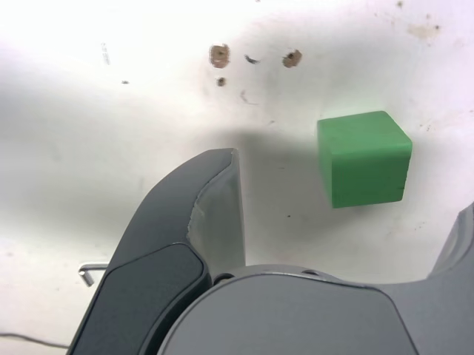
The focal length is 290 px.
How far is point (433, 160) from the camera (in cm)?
19.4
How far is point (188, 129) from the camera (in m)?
0.19
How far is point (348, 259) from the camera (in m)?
0.26
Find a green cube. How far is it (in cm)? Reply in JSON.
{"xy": [364, 158], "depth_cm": 15.0}
